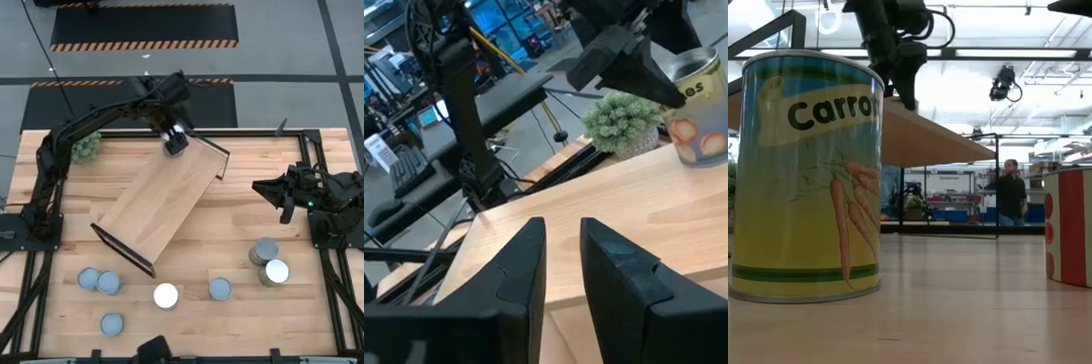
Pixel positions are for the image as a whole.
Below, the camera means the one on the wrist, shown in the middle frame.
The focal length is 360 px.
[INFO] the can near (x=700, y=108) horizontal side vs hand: right
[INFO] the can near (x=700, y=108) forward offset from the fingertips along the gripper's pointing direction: 224 mm
